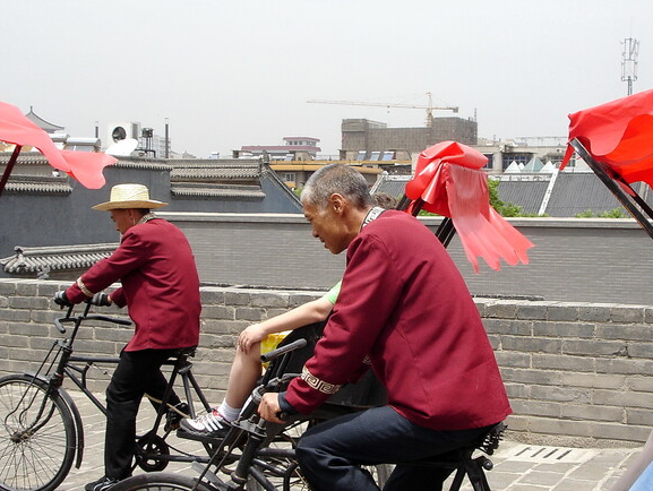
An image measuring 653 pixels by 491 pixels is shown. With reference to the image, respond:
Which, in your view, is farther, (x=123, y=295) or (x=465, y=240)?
(x=123, y=295)

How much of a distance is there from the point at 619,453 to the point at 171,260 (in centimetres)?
380

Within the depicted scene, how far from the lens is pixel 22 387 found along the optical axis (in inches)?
265

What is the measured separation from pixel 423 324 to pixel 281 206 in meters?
34.0

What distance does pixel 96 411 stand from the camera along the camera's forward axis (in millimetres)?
9417

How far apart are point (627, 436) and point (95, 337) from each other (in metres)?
5.33

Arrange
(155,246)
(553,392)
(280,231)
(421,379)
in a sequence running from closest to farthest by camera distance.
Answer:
(421,379)
(155,246)
(553,392)
(280,231)

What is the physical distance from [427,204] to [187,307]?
5.76ft

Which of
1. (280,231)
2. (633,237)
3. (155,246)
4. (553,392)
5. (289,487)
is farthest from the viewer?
(280,231)

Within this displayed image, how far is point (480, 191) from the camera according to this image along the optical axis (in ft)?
18.2

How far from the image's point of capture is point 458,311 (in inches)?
139

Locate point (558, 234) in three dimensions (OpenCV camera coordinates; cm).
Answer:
(586, -28, 2422)

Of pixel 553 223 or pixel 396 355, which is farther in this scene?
pixel 553 223

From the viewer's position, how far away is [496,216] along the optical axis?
19.4 ft

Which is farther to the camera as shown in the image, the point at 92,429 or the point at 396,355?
the point at 92,429

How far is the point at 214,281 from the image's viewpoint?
93.4 ft

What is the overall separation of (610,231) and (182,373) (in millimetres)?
19420

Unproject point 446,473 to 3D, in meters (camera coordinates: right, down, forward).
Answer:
(0.48, 0.91, 3.80)

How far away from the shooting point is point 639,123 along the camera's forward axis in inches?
139

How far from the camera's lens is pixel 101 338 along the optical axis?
32.5 feet

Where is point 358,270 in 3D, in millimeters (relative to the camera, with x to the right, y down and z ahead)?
(115, 92, 3501)

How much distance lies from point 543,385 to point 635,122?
4.61 metres

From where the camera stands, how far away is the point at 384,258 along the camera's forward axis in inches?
137
